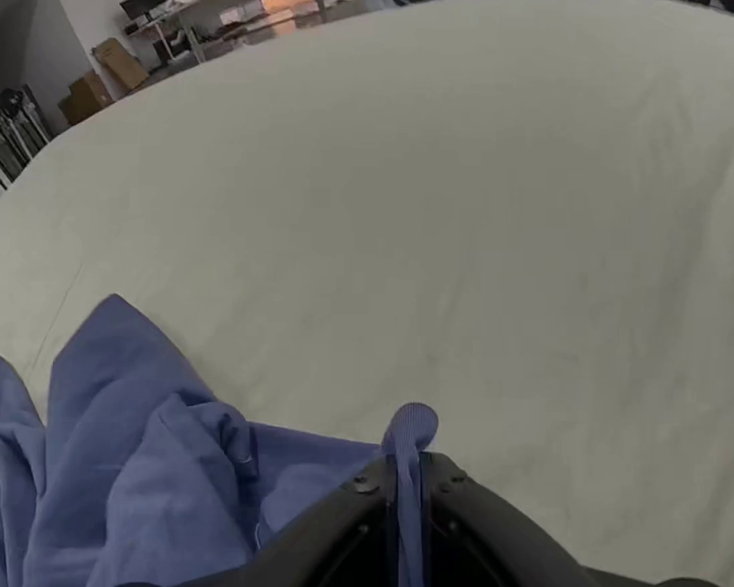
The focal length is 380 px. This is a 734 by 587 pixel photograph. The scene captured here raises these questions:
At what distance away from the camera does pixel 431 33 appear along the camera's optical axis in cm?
42.9

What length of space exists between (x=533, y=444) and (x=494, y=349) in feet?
0.142

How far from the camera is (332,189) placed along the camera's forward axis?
9.87 inches

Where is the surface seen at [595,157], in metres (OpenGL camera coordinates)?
(0.144, 0.089, -0.204)

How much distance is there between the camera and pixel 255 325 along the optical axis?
199mm

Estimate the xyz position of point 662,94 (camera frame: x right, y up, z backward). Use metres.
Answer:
(0.250, 0.177, -0.232)

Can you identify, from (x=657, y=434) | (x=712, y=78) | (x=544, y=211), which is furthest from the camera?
(x=712, y=78)

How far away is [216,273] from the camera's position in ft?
0.768

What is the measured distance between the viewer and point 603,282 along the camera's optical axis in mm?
154

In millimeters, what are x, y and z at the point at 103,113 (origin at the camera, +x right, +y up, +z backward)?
(-736, 482, -813)

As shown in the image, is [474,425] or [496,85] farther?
[496,85]

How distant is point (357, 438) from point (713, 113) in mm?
364

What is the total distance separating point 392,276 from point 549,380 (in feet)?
0.301

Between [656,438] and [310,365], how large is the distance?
15.4 cm

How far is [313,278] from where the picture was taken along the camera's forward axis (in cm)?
20.6

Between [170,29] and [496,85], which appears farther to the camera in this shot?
[170,29]

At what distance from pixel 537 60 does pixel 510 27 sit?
134mm

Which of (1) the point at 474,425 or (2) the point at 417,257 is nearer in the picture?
(1) the point at 474,425

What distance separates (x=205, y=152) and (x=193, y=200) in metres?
0.094

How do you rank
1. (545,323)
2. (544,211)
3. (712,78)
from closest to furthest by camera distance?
(545,323), (544,211), (712,78)

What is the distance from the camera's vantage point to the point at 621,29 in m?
0.341

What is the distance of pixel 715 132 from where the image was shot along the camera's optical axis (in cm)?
19.0

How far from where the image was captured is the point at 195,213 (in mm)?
289
